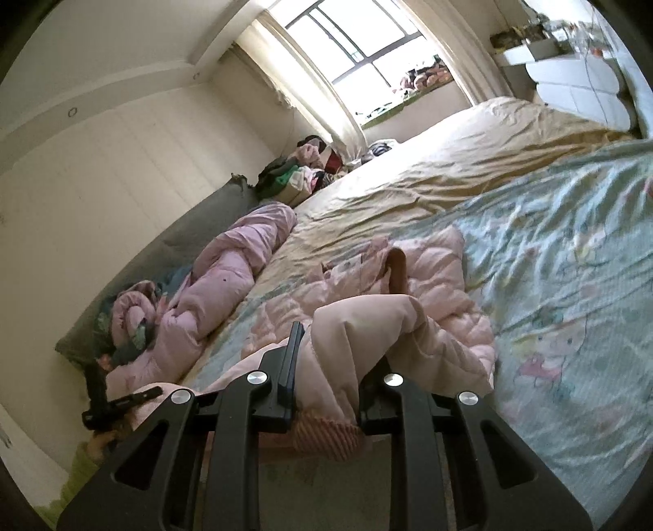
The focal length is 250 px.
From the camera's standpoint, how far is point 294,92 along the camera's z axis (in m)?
2.190

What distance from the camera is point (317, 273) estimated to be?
648 mm

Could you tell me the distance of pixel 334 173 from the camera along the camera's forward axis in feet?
7.443

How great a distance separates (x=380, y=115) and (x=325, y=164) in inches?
35.20

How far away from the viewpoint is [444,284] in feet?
1.051

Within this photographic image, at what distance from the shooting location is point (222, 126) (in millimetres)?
2468

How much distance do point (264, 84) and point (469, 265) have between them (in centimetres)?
311.6

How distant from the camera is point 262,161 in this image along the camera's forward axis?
109.38 inches

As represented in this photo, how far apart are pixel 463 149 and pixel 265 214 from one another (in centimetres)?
103.3

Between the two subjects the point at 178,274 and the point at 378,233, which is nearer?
the point at 378,233

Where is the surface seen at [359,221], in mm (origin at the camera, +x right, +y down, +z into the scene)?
(122, -162, 863)

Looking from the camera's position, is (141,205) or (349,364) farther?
(141,205)

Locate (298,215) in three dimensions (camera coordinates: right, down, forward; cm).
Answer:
(-18.1, -36.7, 171.5)

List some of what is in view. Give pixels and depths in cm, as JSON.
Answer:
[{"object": "rumpled pink duvet", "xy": [221, 277], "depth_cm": 103.0}]

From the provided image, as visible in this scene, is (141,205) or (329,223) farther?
(141,205)

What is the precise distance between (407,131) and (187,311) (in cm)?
260.5

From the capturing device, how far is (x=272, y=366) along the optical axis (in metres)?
0.087

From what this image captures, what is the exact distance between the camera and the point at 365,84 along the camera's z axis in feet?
8.341
